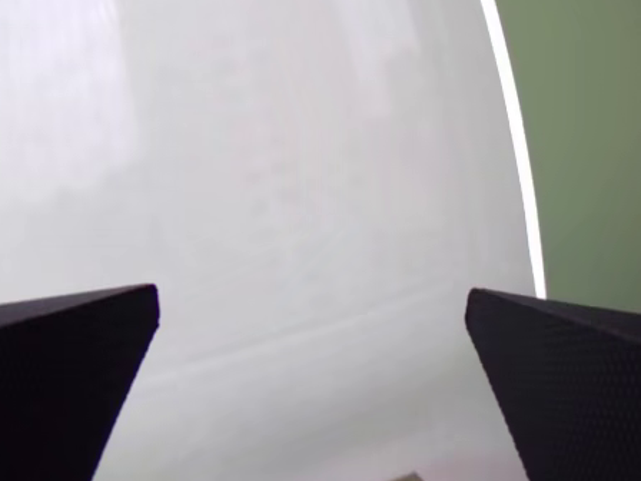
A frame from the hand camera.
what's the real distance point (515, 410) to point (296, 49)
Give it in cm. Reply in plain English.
Estimated: 51.8 cm.

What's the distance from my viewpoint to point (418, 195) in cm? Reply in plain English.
About 60.6 cm from the camera.

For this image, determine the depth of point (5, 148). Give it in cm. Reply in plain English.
It's 46.4 cm away.

